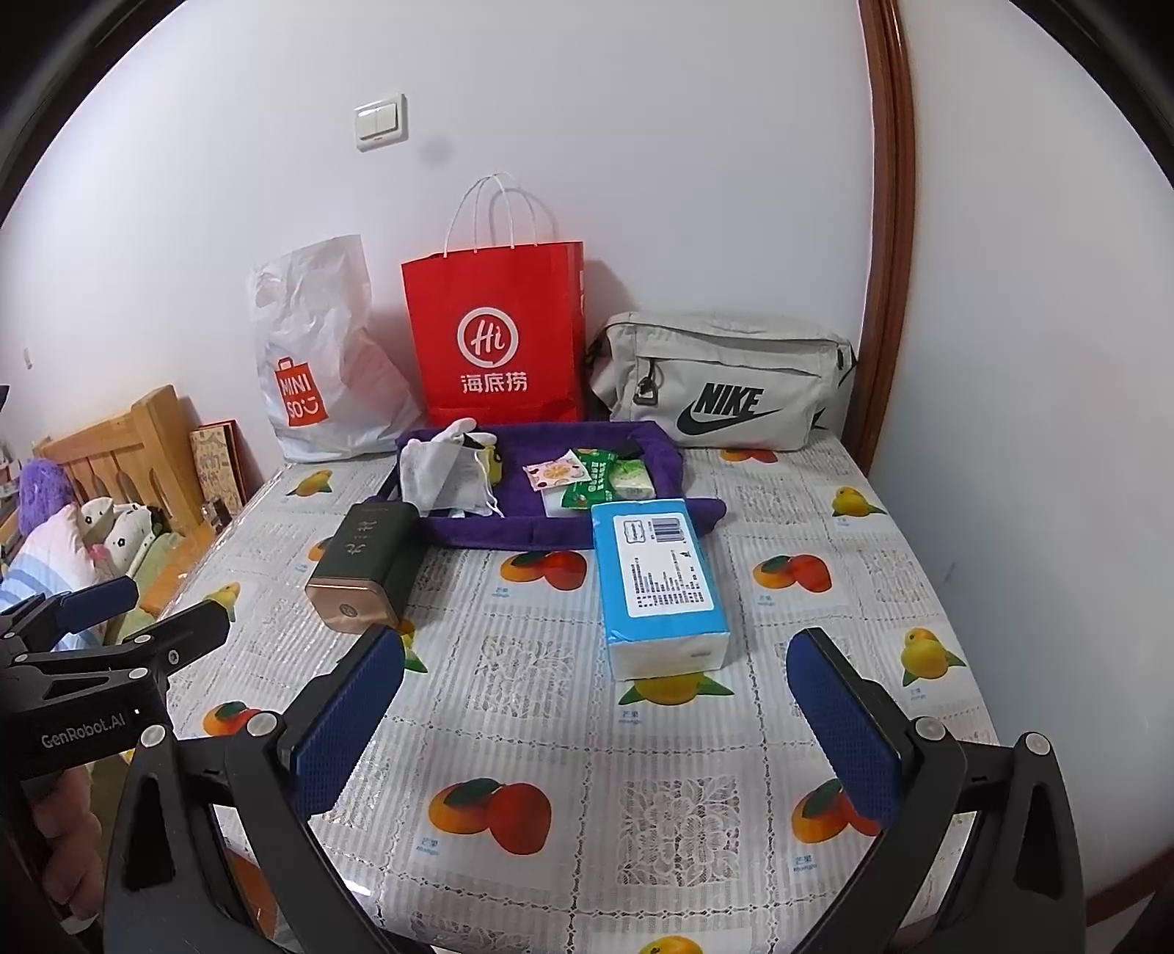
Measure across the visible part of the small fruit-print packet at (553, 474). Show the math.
Physical span ≈ 6.3 cm
Endpoints: (530, 482), (582, 464)
Span in pixels = √((582 − 530)² + (482 − 464)²) = 55 px
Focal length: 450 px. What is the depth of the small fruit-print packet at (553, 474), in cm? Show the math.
Depth = focal length × physical span ÷ span in pixels = 450 × 6.3 ÷ 55 = 51.5 cm
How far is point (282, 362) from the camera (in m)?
0.496
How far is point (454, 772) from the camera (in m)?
0.267
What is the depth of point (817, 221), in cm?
55.5
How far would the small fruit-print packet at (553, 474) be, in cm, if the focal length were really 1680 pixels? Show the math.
Depth = focal length × physical span ÷ span in pixels = 1680 × 6.3 ÷ 55 = 192.4 cm
